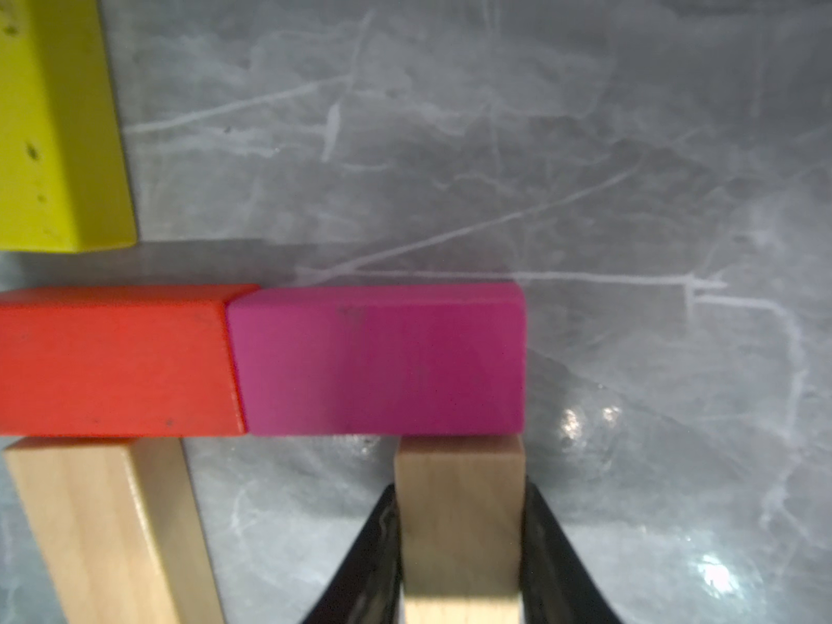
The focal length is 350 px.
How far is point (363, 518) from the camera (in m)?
0.097
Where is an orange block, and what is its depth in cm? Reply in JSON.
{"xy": [111, 360], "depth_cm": 7.3}
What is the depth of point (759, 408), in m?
0.087
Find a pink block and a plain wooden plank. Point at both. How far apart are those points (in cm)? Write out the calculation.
Pink block: at (389, 360), depth ≈ 7.2 cm
Plain wooden plank: at (104, 492), depth ≈ 8.1 cm
Offset across the image ≈ 7.4 cm
Depth offset = 8.1 - 7.2 = 0.9 cm
Distance = √(offset across the image² + depth offset²) = √(7.4² + 0.9²) = 7.5 cm
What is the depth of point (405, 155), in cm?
7.6
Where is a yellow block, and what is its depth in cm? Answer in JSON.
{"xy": [31, 176], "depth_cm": 6.5}
